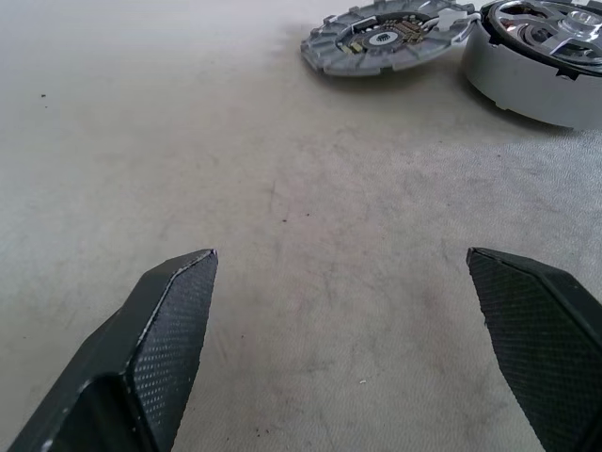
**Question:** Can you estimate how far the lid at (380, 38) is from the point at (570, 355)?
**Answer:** 0.183 metres

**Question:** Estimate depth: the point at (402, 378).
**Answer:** 0.103 metres

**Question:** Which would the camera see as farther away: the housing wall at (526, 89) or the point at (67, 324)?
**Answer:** The housing wall at (526, 89)

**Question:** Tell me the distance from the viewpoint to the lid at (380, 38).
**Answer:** 0.198 metres

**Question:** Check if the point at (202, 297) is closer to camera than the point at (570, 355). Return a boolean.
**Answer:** False

